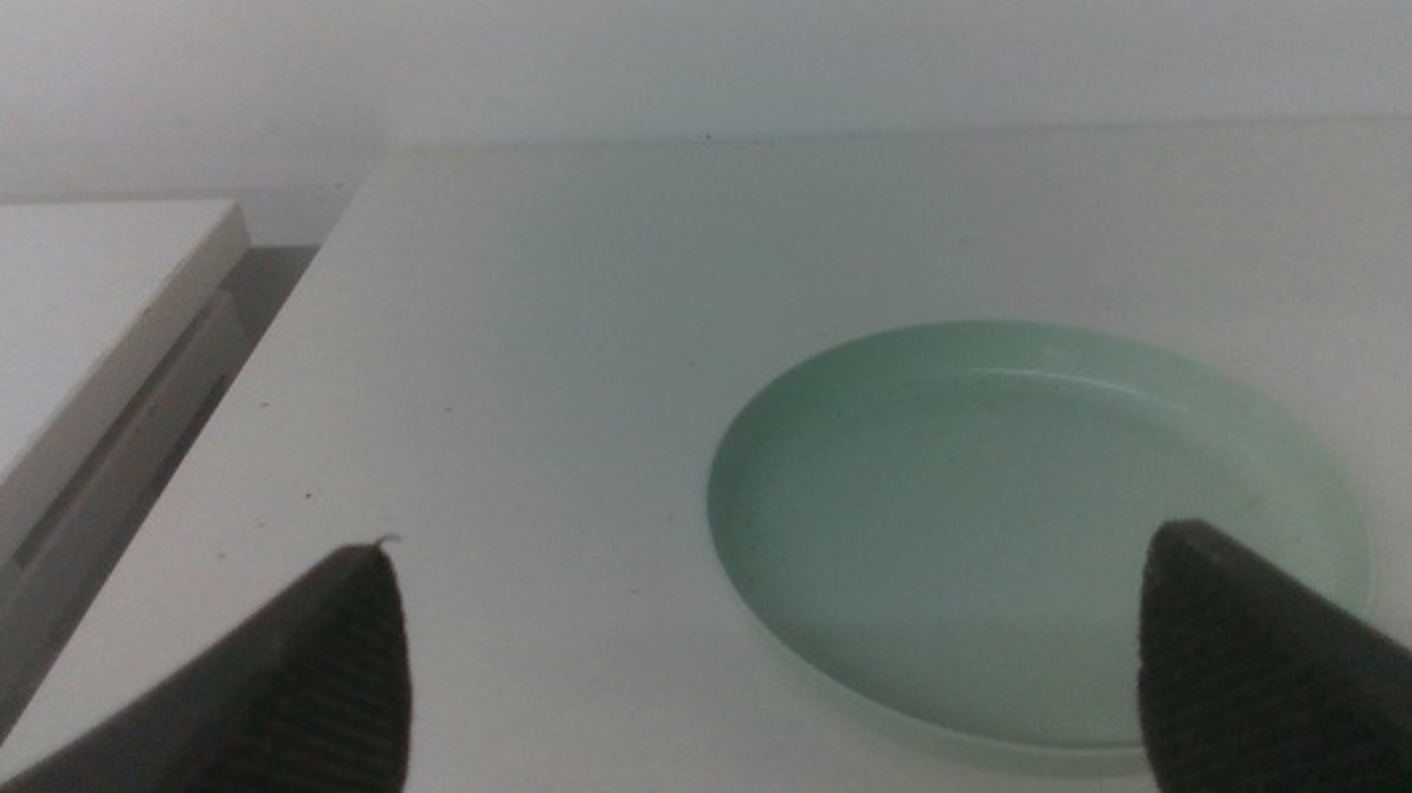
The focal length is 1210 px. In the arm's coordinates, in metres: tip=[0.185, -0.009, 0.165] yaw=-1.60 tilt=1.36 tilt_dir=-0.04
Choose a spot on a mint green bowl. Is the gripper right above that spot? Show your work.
Mint green bowl: pixel (1031, 532)
Spot straight below the gripper: below the picture
Offset right in the picture ~ 0.088 m
Offset up in the picture ~ 0.190 m
Picture right, in the arm's axes = (cos(yaw), sin(yaw)) = (cos(-1.60), sin(-1.60)) = (-0.029, -1.000)
Picture up, in the arm's axes = (-sin(yaw), cos(yaw)) = (1.000, -0.029)
Move = offset right * picture right + offset up * picture up = 0.088 * (-0.029, -1.000) + 0.190 * (1.000, -0.029) = (0.187, -0.094) m
New position = tip + move = (0.185, -0.009) + (0.187, -0.094) = (0.372, -0.103) m
Length of the move = sqrt(0.187**2 + (-0.094)**2) = 0.209 m
Lined up (within 0.02 m)? 0.209 >= 0.02, so no
